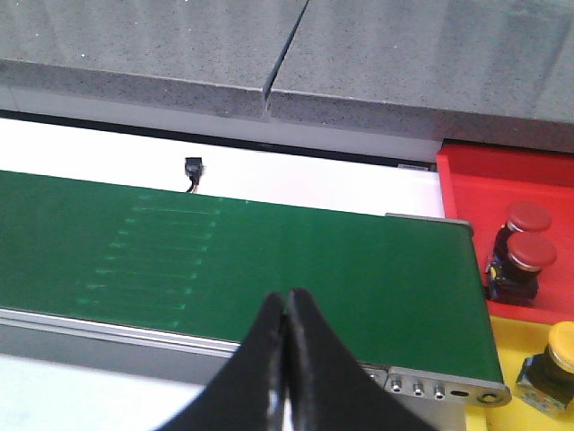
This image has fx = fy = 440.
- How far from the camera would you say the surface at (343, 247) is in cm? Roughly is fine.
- 38cm from the camera.
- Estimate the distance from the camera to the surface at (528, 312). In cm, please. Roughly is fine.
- That's 38cm.
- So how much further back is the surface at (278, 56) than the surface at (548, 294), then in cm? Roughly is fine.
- 16cm behind.
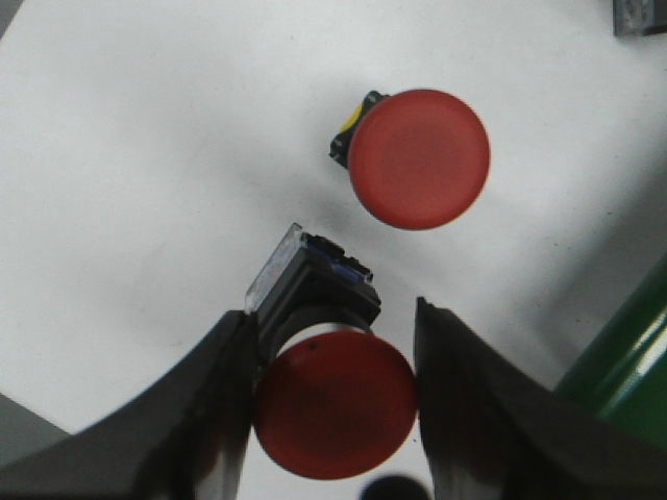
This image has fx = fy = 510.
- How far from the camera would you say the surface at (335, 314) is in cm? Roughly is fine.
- 14cm from the camera.
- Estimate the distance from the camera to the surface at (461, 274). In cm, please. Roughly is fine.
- That's 22cm.
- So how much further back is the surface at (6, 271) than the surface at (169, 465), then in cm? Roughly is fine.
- 15cm behind.
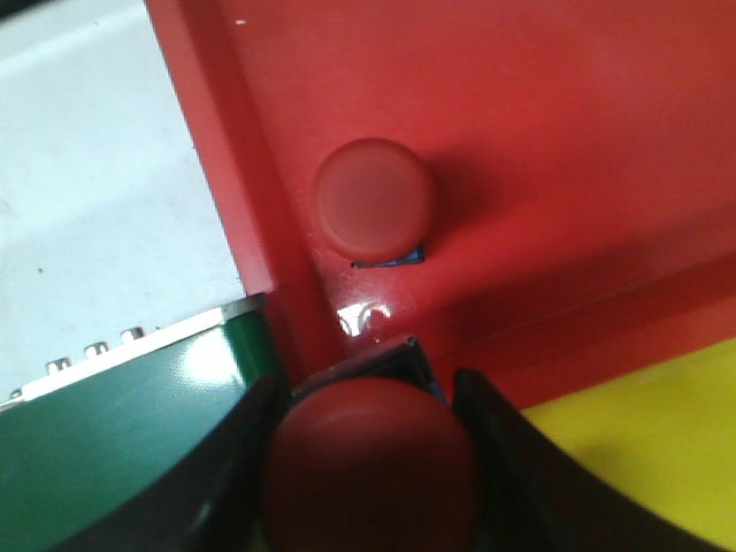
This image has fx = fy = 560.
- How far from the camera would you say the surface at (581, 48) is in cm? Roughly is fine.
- 24cm from the camera.
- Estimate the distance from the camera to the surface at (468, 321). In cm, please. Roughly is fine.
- That's 24cm.
